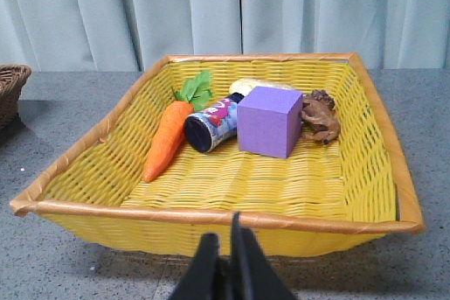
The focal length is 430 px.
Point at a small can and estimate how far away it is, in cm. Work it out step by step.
Position in the image: (210, 126)
Endpoints: (210, 106), (226, 139)
Size in pixels = sqrt((226 - 210)**2 + (139 - 106)**2) = 37 px
Actual size ~ 4.2 cm
Depth = focal length * actual size / size in pixels = 430 * 4.2 / 37 = 48.8 cm
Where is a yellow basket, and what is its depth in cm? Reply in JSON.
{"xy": [332, 198], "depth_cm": 41.5}
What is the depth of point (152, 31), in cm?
76.5
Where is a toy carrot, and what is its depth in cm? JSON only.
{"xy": [194, 94], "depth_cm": 57.0}
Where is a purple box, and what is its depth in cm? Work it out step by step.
Position in the image: (268, 113)
Endpoints: (265, 154), (272, 88)
Size in pixels = sqrt((272 - 265)**2 + (154 - 88)**2) = 66 px
Actual size ~ 7.9 cm
Depth = focal length * actual size / size in pixels = 430 * 7.9 / 66 = 51.5 cm
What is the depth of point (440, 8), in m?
0.678
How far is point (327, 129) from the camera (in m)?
0.506
